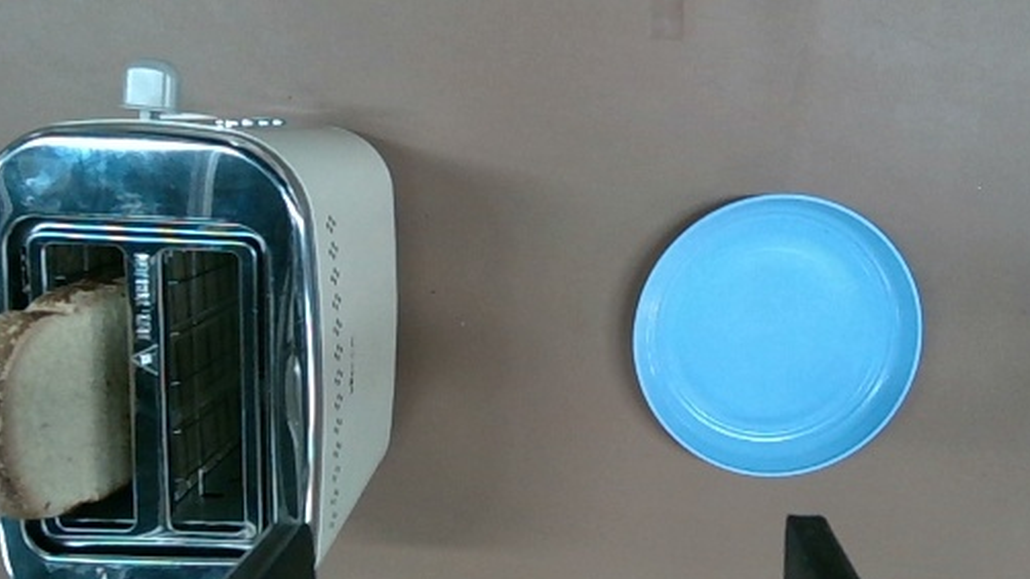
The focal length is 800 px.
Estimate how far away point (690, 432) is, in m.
0.56
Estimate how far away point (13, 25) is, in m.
0.51
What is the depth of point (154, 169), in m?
0.35
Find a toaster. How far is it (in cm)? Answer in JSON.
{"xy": [343, 329], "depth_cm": 41.2}
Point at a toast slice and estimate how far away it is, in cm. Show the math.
Location: (46, 397)
Edge pixels: (45, 292), (45, 518)
Apparent span = 518 - 292 = 226 px
Actual span ≈ 9.9 cm
Depth = focal length · actual span / apparent span = 800 · 9.9 / 226 = 35.0 cm
